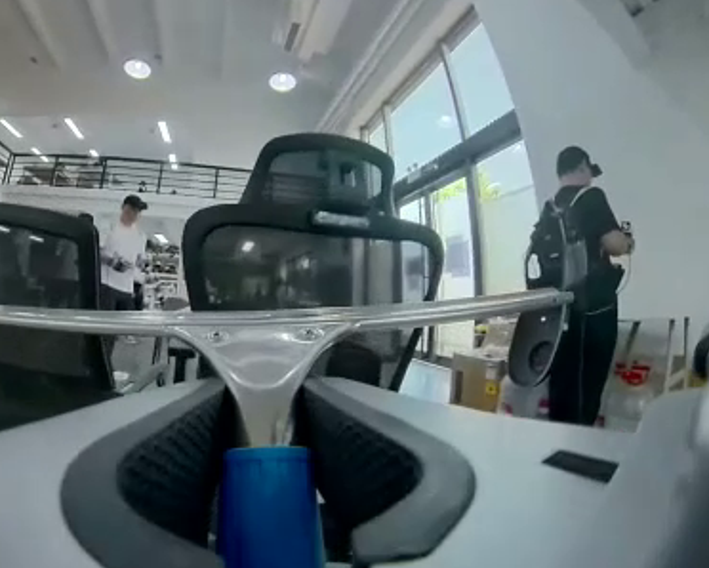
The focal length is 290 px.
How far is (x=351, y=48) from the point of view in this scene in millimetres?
4091

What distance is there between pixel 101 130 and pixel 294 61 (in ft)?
14.026

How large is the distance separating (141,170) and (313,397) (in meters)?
6.401

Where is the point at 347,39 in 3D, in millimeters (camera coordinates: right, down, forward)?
(173, -4032, 3883)

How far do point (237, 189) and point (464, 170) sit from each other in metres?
4.274

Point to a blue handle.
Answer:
[277, 567]

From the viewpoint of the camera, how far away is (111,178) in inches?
159.32

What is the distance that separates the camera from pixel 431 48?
11.888 feet

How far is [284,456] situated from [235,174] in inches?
248.42

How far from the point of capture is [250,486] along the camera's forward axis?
0.079 metres

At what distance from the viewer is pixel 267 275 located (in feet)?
1.591

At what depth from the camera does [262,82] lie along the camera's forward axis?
4.827 metres

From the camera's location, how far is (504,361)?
198.7 centimetres

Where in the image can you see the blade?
[262,311]

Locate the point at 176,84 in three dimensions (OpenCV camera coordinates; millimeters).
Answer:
(-3363, -4050, 4129)

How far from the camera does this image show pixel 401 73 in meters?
4.067

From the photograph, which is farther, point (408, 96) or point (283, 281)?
point (408, 96)

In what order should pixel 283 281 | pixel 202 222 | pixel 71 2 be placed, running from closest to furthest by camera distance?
pixel 202 222 → pixel 283 281 → pixel 71 2

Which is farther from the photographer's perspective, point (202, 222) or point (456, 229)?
point (456, 229)
